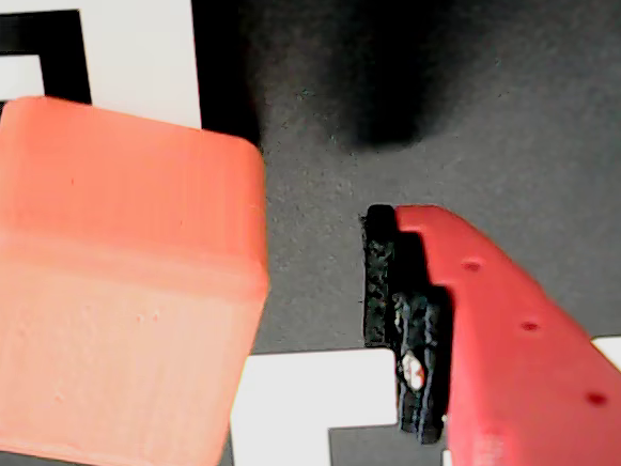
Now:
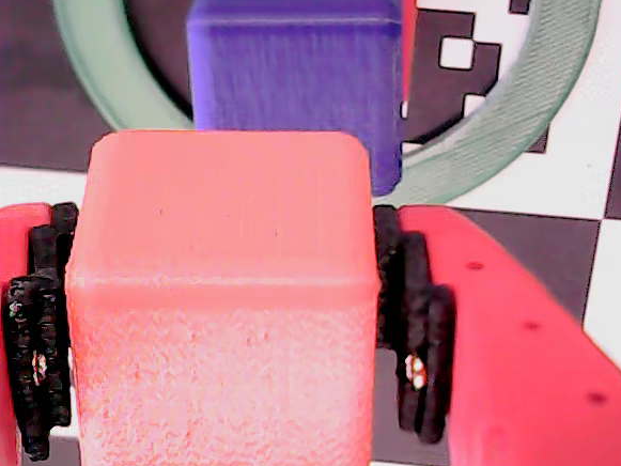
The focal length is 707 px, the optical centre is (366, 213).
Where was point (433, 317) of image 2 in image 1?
moved
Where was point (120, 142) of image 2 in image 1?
moved
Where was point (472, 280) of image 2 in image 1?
moved
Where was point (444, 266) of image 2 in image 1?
moved
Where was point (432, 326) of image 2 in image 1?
moved
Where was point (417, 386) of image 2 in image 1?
moved
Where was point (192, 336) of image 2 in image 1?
moved
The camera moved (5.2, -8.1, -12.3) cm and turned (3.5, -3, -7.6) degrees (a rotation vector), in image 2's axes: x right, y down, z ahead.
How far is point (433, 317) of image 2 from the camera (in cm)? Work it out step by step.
In image 1: it moved, so can't triangulate
Depth by eye ~ 9.9 cm
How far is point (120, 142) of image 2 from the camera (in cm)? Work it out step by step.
In image 1: it moved, so can't triangulate
Depth by eye ~ 11.1 cm
